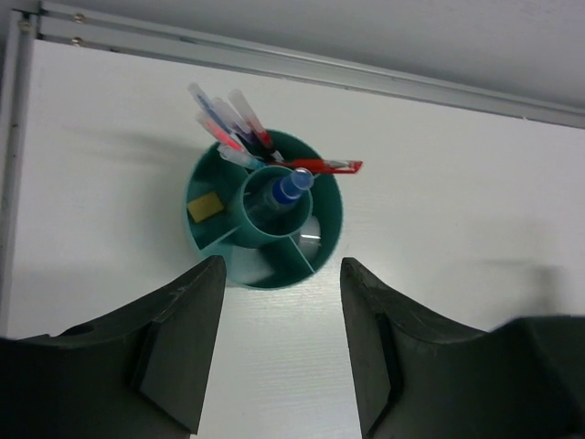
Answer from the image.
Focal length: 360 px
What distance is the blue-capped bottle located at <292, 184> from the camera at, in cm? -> 27.4cm
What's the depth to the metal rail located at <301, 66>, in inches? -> 19.1in
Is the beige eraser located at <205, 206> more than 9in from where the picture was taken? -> yes
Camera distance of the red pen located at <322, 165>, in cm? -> 33.9cm
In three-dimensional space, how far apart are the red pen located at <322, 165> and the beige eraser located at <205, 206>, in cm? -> 12.2cm
